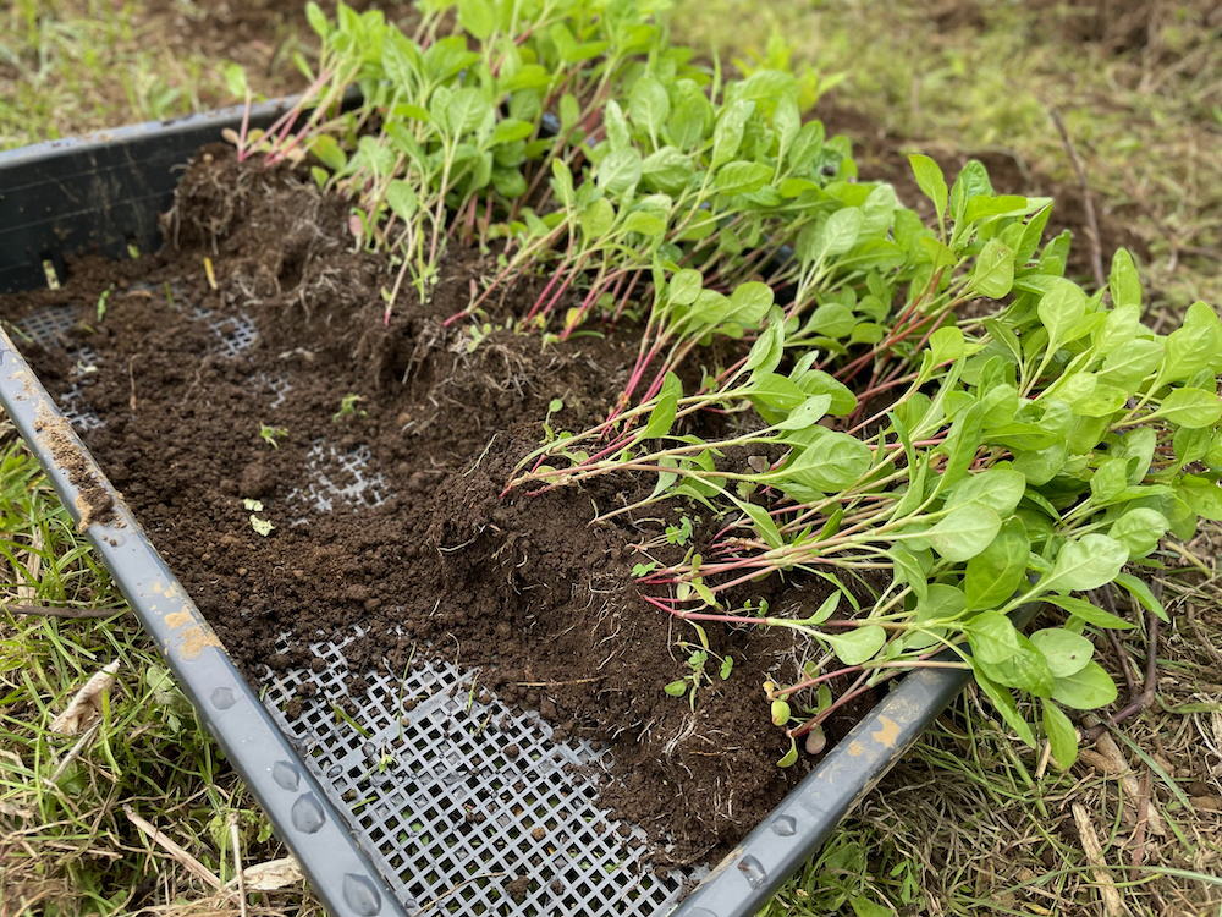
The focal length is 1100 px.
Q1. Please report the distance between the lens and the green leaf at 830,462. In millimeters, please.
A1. It's roughly 435 millimeters from the lens.

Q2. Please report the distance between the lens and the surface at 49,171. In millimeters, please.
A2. It's roughly 601 millimeters from the lens.

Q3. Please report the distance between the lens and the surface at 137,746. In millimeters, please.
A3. It's roughly 467 millimeters from the lens.

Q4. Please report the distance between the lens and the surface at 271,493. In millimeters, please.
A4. It's roughly 535 millimeters from the lens.

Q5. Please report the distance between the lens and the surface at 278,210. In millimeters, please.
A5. It's roughly 639 millimeters from the lens.

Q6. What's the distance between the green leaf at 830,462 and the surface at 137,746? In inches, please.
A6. Estimated: 12.4 inches.

